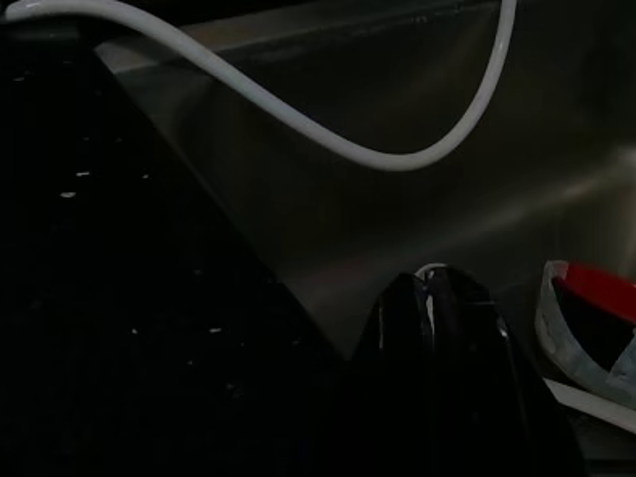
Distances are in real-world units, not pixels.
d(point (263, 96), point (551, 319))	21.7 centimetres
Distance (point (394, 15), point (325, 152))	9.7 centimetres
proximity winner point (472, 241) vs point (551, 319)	point (551, 319)
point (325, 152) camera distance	40.9 centimetres
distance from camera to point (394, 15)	40.1 centimetres
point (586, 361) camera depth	37.2 centimetres
